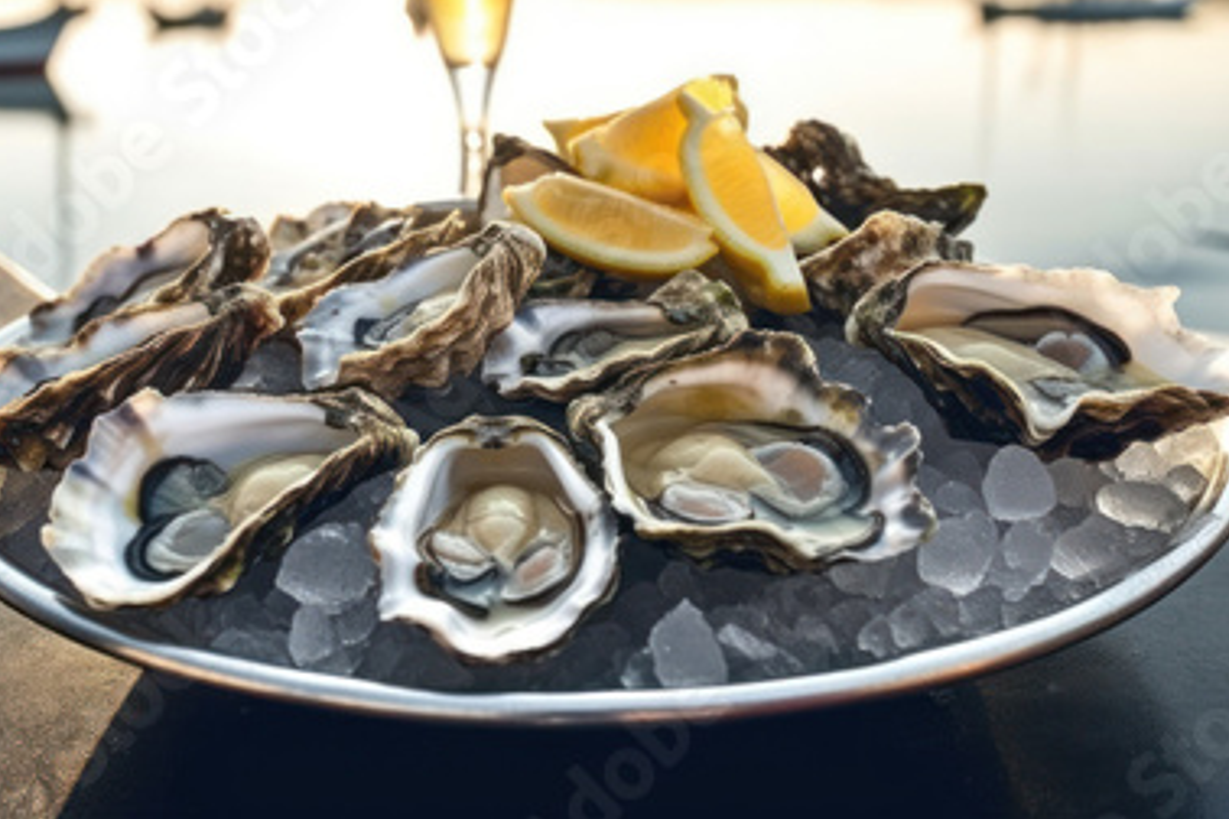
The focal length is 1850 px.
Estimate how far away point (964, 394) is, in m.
0.467
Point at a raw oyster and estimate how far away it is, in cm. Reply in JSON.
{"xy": [1055, 355], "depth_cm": 51.6}
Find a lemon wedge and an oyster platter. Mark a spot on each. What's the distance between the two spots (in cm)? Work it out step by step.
Lemon wedge: pixel (612, 229), depth ≈ 54.8 cm
Oyster platter: pixel (590, 437), depth ≈ 45.0 cm
Offset across the image ≈ 5.4 cm
Depth offset = 54.8 − 45.0 = 9.8 cm
Total distance = √(offset across the image² + depth offset²) = √(5.4² + 9.8²) = 11.2 cm
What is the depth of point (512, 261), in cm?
51.2
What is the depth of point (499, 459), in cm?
45.9
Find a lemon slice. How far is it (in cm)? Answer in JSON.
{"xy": [739, 206], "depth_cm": 54.2}
